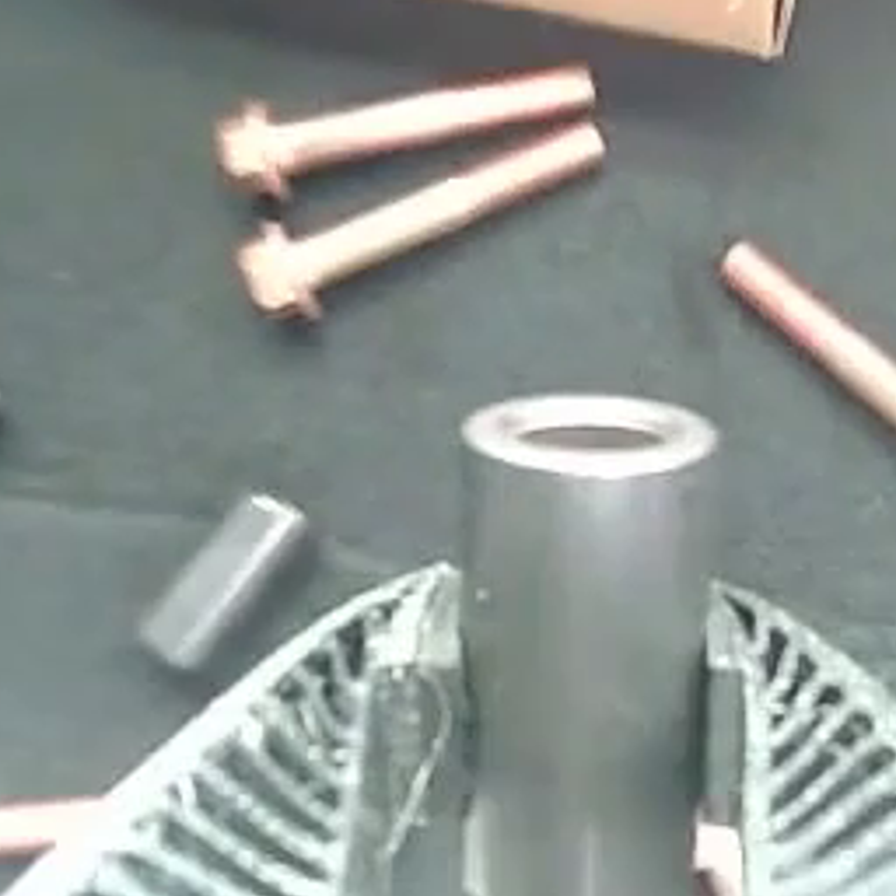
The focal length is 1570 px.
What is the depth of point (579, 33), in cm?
32.7
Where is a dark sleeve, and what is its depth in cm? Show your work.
Pixel: (586, 652)
Endpoints: (468, 659), (702, 665)
Apparent size = √((702 - 468)² + (665 - 659)²) = 234 px
Physical size ≈ 1.9 cm
Depth = focal length × physical size / apparent size = 1570 × 1.9 / 234 = 12.7 cm
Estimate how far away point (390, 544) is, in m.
0.31
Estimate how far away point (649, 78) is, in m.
0.32
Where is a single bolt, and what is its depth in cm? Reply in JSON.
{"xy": [880, 386], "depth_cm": 30.0}
